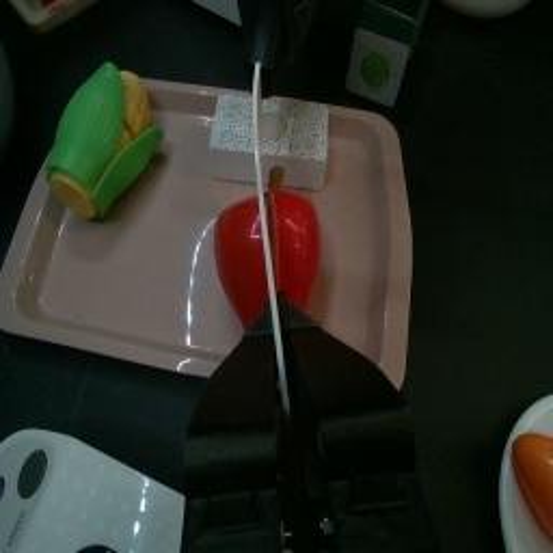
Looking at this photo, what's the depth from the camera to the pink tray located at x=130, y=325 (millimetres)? The pink tray located at x=130, y=325 sits about 195 millimetres away.
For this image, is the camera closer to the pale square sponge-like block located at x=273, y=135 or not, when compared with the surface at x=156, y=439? No.
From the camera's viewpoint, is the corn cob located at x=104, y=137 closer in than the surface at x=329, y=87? Yes.
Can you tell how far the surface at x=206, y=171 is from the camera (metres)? I'd say 0.232 metres.
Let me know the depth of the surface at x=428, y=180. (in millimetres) Approximately 233 millimetres.
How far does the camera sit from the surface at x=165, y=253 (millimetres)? I'd say 210 millimetres.
